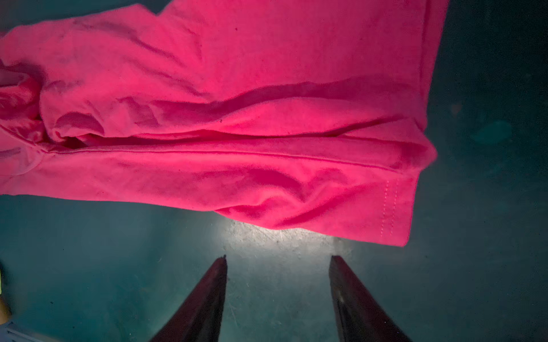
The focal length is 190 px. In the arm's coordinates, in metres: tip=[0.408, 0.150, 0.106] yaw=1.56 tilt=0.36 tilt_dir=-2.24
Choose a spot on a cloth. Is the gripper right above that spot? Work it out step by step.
Cloth: at (250, 111)
Going straight down, the gripper lands at: (295, 207)
Error right in the picture ≈ -0.040 m
Error up in the picture ≈ 0.073 m
Picture right, in the arm's axes = (cos(yaw), sin(yaw)) = (cos(1.56), sin(1.56)) = (0.011, 1.000)
Picture up, in the arm's axes = (-sin(yaw), cos(yaw)) = (-1.000, 0.011)
Move = error right × picture right + error up × picture up = -0.040 × (0.011, 1.000) + 0.073 × (-1.000, 0.011) = (-0.073, -0.039) m
New position = tip + move = (0.408, 0.150) + (-0.073, -0.039) = (0.335, 0.111) m
Distance to move = √((-0.073)² + (-0.039)²) = 0.083 m
Lined up (within 0.02 m)? 0.083 ≥ 0.02, so no
